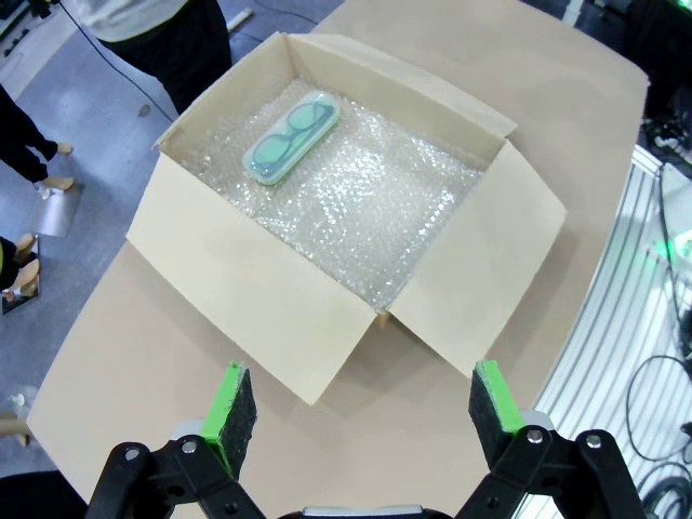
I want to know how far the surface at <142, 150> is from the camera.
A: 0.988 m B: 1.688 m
B

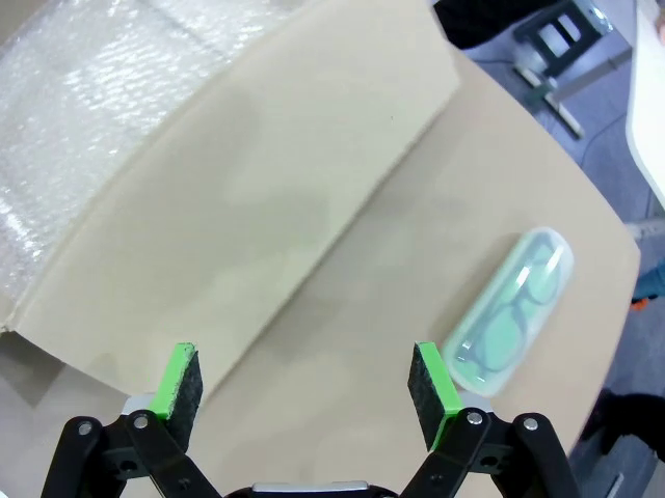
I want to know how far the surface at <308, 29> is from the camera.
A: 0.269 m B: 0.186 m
B

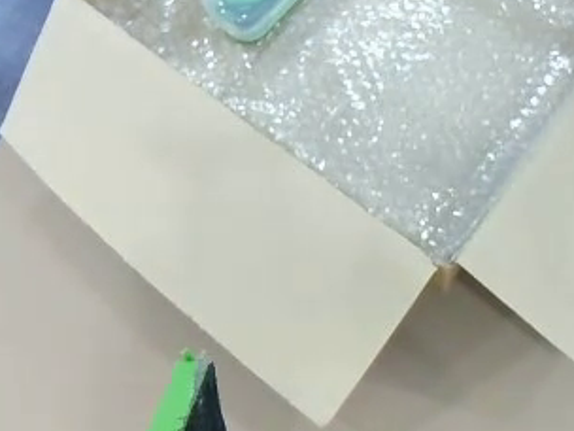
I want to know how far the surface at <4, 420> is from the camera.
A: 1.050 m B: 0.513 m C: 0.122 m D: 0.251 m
B

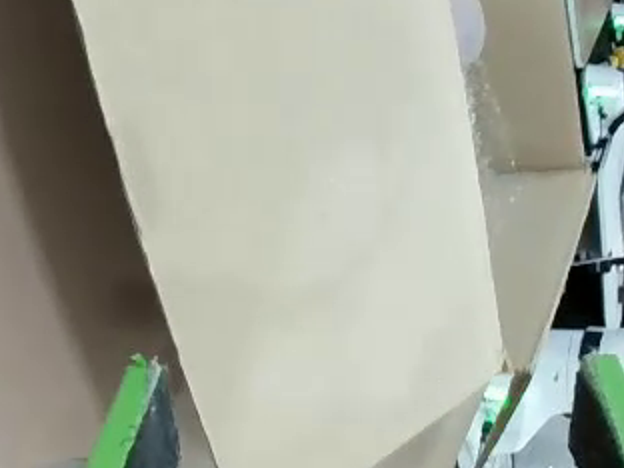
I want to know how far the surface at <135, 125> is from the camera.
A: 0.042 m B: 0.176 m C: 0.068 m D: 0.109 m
B

